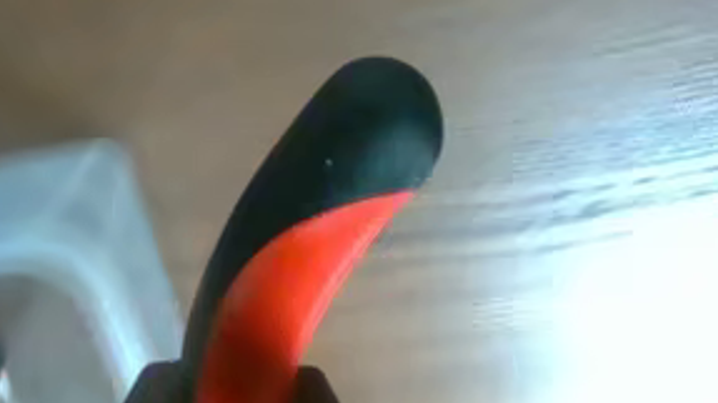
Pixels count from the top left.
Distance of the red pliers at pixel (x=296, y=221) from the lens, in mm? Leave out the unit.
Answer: 72
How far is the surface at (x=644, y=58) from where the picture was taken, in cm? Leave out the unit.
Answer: 28.2
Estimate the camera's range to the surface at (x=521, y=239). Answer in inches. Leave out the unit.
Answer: 12.0
